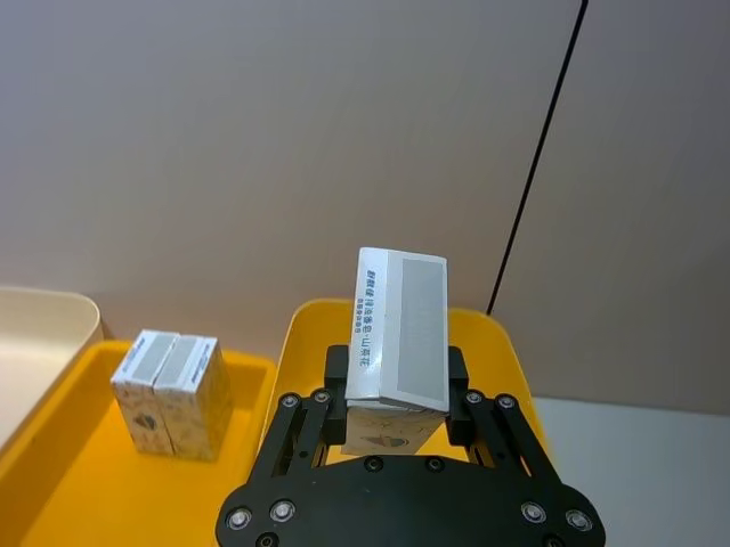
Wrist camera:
Which is closer: the surface at column 633, row 215, the white box at column 397, row 329?
A) the surface at column 633, row 215
B) the white box at column 397, row 329
Answer: B) the white box at column 397, row 329
Compare the depth of the surface at column 708, row 54 and the surface at column 485, row 344; which is closer to the camera?
A) the surface at column 708, row 54
B) the surface at column 485, row 344
Answer: A) the surface at column 708, row 54
Pick the nearer of the surface at column 524, row 160 and the surface at column 527, row 354.
A) the surface at column 527, row 354
B) the surface at column 524, row 160
Answer: B) the surface at column 524, row 160
I want to know how far the surface at column 306, row 325 is from the camera.
A) 44 cm
B) 30 cm
Answer: A) 44 cm
Report the depth value at the surface at column 553, row 331.
A) 25 cm
B) 155 cm
C) 84 cm
D) 46 cm
Answer: D) 46 cm
